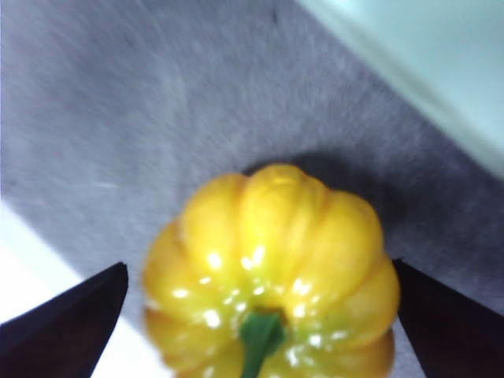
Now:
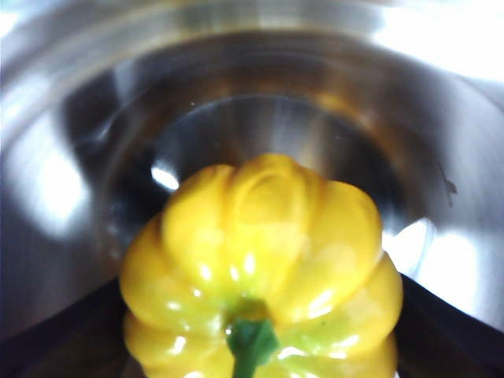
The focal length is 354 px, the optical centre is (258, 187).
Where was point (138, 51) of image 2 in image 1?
out of view
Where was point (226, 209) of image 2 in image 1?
moved
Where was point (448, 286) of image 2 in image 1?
out of view
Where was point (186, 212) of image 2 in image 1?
moved
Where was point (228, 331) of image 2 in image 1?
moved
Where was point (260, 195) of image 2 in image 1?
moved
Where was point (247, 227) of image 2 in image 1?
moved
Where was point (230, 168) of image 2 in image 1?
moved
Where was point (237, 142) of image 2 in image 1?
out of view
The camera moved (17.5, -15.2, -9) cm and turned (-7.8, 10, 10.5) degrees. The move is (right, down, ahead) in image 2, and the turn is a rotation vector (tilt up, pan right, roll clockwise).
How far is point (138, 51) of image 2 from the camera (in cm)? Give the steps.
In image 1: out of view, so can't triangulate
Depth: about 12.6 cm
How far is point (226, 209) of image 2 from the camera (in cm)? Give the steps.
In image 1: it moved, so can't triangulate
Depth: about 8.4 cm
